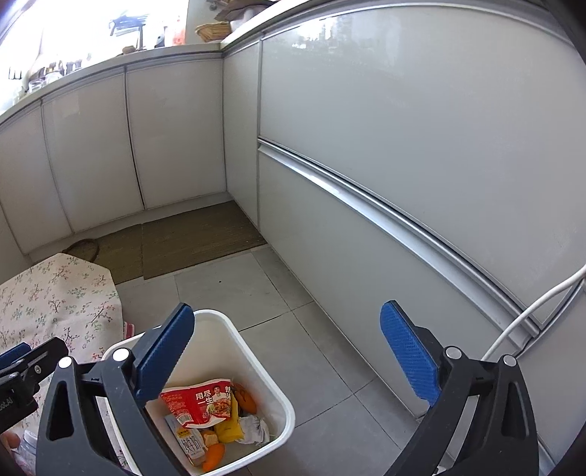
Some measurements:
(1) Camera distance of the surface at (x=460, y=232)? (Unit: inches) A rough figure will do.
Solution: About 8in from the camera.
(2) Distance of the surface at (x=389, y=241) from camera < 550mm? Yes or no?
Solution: Yes
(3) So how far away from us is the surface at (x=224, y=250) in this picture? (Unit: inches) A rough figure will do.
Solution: About 33in.
